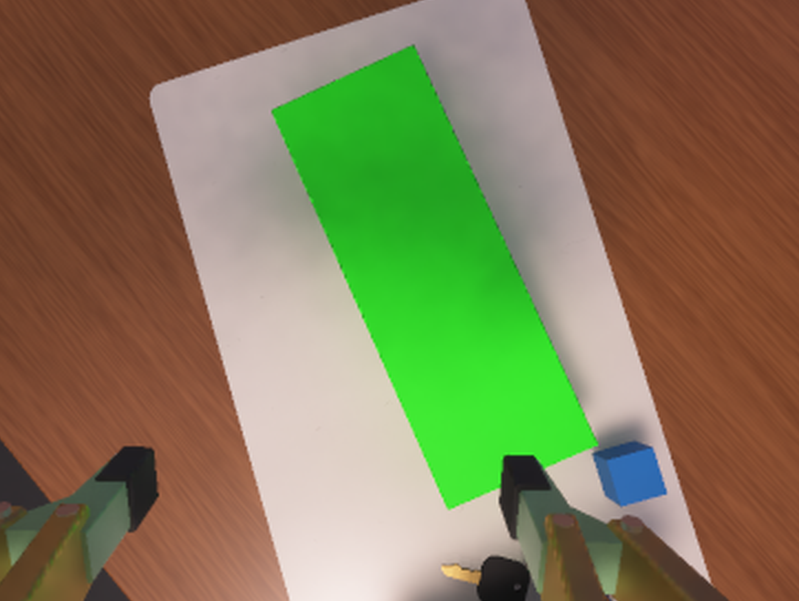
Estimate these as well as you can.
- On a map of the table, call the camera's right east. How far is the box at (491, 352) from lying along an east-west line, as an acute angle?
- 66°
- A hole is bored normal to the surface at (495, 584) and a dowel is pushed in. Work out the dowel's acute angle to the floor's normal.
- 0°
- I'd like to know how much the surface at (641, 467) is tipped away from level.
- 0°
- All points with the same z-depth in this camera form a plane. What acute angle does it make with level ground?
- 6°
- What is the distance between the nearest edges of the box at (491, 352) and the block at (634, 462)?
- 1.1cm
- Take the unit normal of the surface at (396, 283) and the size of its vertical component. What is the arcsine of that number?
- 90°
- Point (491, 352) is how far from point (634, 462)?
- 8.4cm
